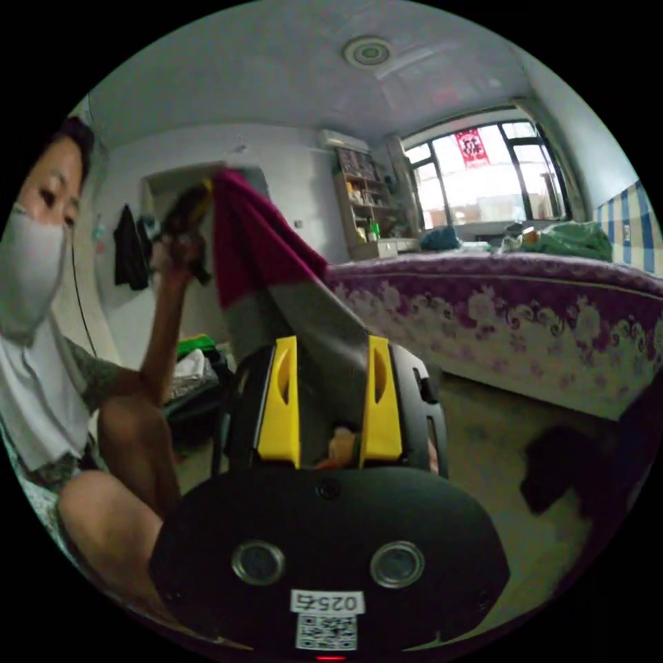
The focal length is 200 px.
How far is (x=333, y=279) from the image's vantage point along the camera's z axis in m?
1.172

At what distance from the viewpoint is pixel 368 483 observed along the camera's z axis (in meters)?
0.046

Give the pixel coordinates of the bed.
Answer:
(525, 311)

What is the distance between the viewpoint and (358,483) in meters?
0.047

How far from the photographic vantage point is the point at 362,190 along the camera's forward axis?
264.0 cm

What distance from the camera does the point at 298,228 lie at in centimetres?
249.2

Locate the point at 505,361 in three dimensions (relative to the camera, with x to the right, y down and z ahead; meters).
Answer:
(0.585, 0.078, 0.514)

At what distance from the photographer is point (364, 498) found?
0.043m

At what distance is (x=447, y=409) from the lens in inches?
29.47

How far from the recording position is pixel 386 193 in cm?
287.9
